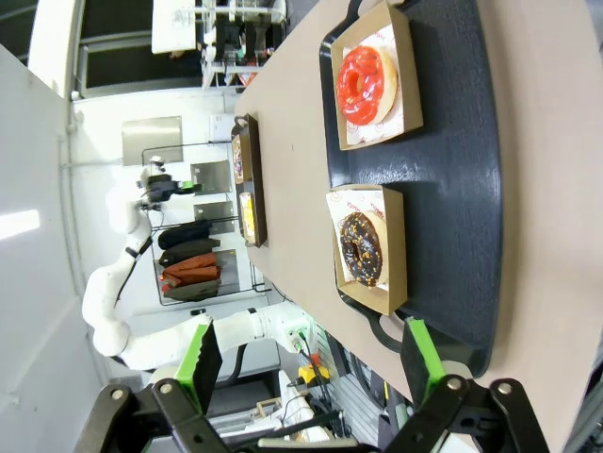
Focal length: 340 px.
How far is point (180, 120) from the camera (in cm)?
417.3
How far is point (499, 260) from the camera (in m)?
0.241
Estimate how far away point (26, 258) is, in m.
2.383
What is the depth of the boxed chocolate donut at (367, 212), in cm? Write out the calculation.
True size ~ 14.9 cm
Opposite edges: (364, 185), (370, 307)
Apparent size = sqrt((370 - 364)**2 + (307 - 185)**2) = 122 px
Depth = focal length * true size / apparent size = 340 * 14.9 / 122 = 41.5 cm
